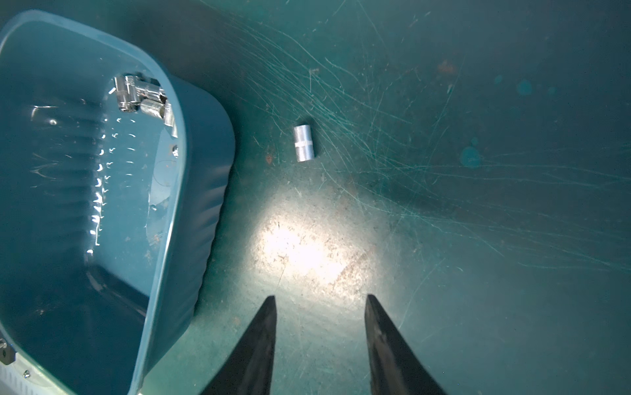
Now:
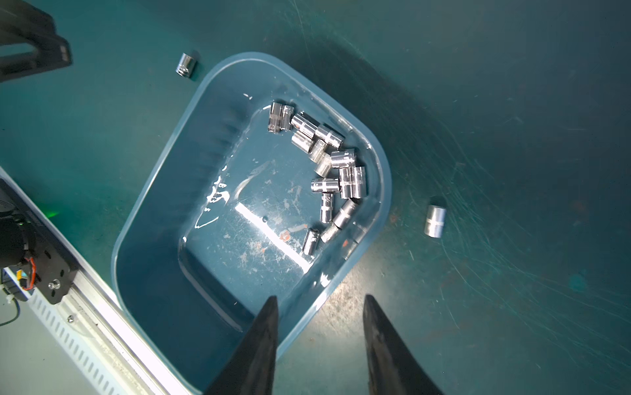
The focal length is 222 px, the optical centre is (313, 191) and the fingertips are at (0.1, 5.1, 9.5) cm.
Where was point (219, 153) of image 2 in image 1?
[84, 152]
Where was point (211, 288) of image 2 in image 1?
[132, 298]
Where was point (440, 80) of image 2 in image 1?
out of view
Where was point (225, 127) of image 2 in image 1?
[76, 122]
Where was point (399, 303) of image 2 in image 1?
[303, 248]
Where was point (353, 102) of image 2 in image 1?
[196, 48]
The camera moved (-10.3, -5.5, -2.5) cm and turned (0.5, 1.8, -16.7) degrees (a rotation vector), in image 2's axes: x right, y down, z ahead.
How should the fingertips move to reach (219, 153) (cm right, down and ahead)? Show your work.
Same point in image 1: (84, 152)
Lens distortion: small
With the camera's turn undone = (84, 152) rotated by (-0.5, -1.8, 16.7) degrees = (91, 86)
Parallax in x = 91 - 219 = -128 px
Pixels from centre = 91 - 313 = -222 px
Depth = (focal length × move right - pixels from centre × move ahead) / parallax = (222 × (-10.3) - (-222) × (-2.5)) / (-128) = (-2286.6 - 555) / (-128) = -2841.6 / (-128) = 22.2 cm
Right of the camera ≈ -9.5 cm
Down from the camera ≈ -3.6 cm
From the fingertips = (right, down, depth) - fingertips = (-9.5, -3.6, 22.2) - (0.1, 5.1, 9.5) = (-9.6, -8.7, 12.7) cm
Between the fingers? no
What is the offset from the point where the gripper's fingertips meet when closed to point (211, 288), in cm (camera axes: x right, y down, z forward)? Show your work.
Same point in image 1: (132, 298)
Lens distortion: small
With the camera's turn undone = (132, 298) rotated by (-0.5, -1.8, 16.7) degrees = (95, 244)
Parallax in x = 95 - 211 = -116 px
Pixels from centre = 95 - 313 = -218 px
Depth = (focal length × move right - pixels from centre × move ahead) / parallax = (222 × (-10.3) - (-218) × (-2.5)) / (-116) = (-2286.6 - 545) / (-116) = -2831.6 / (-116) = 24.4 cm
Right of the camera ≈ -11.3 cm
Down from the camera ≈ 10.0 cm
From the fingertips = (right, down, depth) - fingertips = (-11.3, 10.0, 24.4) - (0.1, 5.1, 9.5) = (-11.4, 4.9, 14.9) cm
Between the fingers? no
